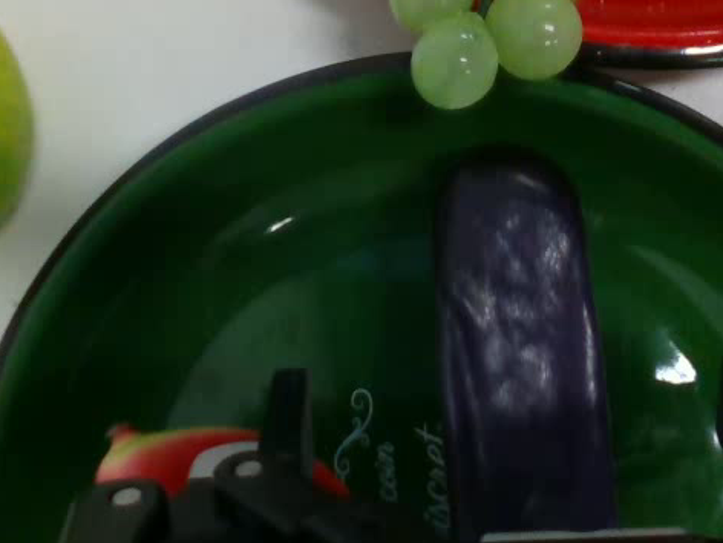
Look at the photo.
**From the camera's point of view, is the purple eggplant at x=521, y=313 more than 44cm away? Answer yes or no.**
no

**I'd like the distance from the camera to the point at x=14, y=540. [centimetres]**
21.4cm

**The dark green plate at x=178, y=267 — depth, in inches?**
9.1in

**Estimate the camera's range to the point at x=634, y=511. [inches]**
8.9in

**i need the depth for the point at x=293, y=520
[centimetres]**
12.0cm

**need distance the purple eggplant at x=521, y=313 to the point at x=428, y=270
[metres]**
0.036m

